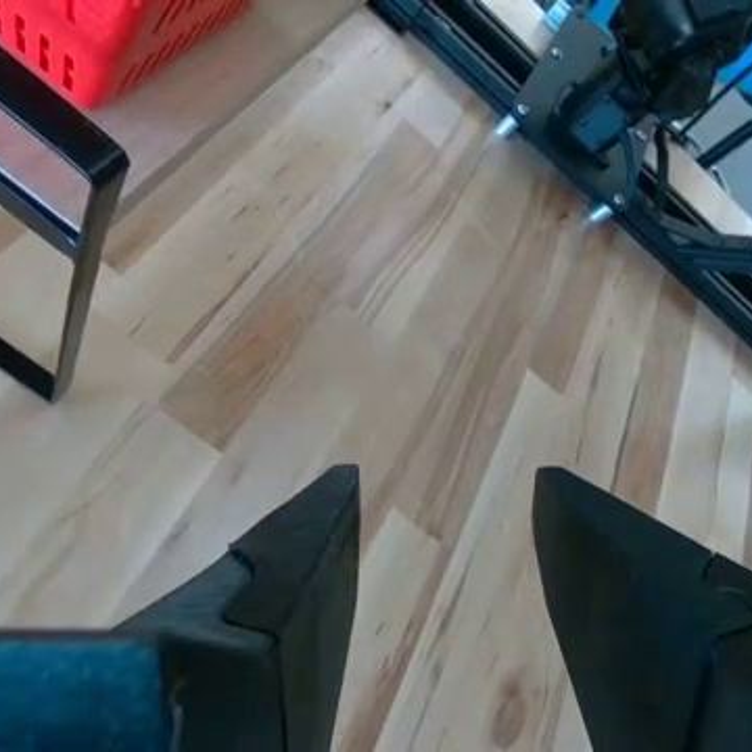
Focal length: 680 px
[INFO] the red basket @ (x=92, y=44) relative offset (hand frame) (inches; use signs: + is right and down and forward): -3.3, -3.0, 3.2
